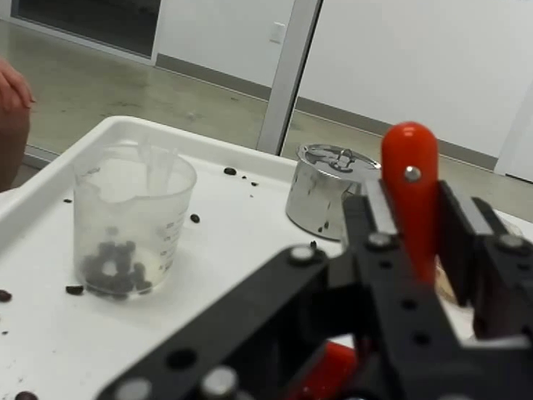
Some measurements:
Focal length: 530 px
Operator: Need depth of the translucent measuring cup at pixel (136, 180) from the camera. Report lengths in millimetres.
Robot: About 404 mm.
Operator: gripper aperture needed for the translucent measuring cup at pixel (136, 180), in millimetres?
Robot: About 68 mm.
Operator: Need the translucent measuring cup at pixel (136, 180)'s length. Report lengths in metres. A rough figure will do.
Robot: About 0.11 m.
